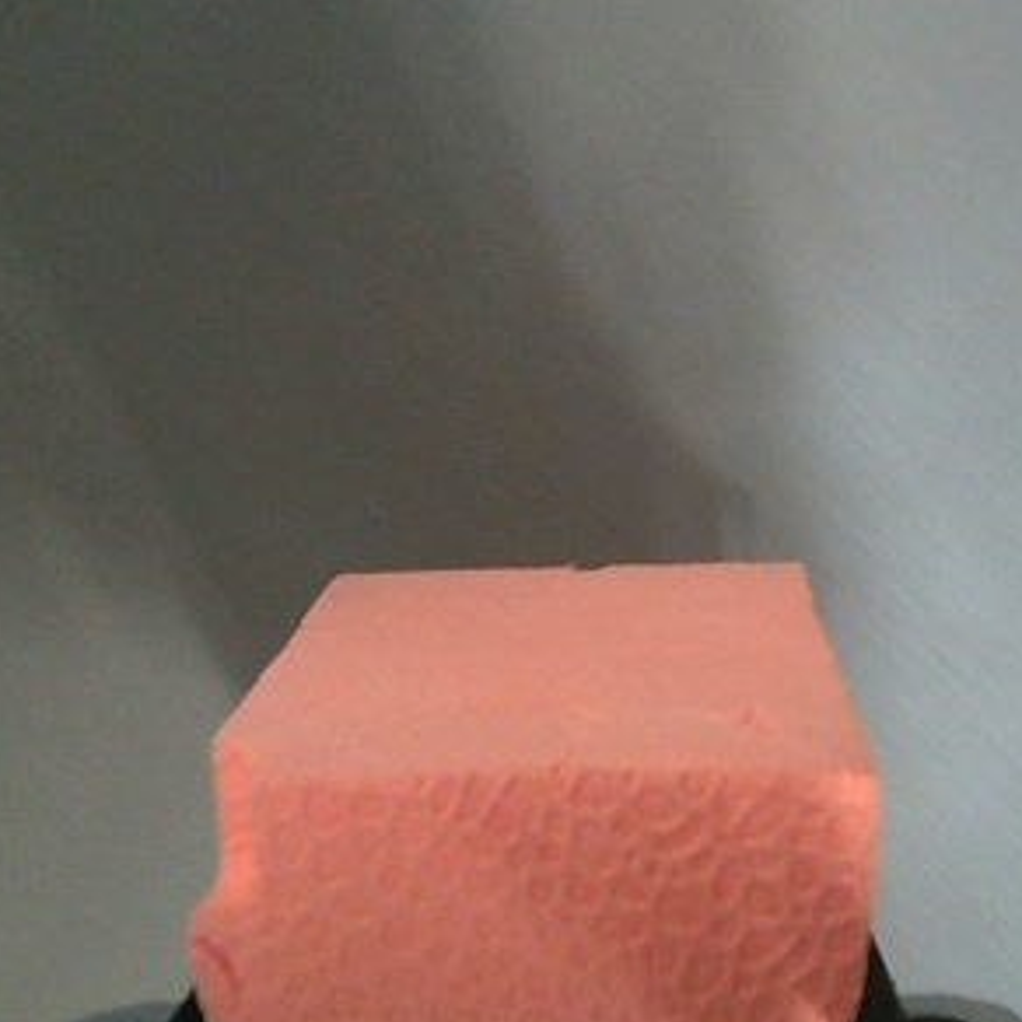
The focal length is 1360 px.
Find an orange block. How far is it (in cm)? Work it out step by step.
Location: (530, 925)
Edge pixels: (201, 910), (869, 910)
Apparent size = 869 − 201 = 668 px
Actual size ≈ 5.7 cm
Distance = focal length × actual size ÷ apparent size = 1360 × 5.7 ÷ 668 = 11.6 cm
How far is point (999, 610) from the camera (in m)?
0.200
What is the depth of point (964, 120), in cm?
18.9
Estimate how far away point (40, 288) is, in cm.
19.4
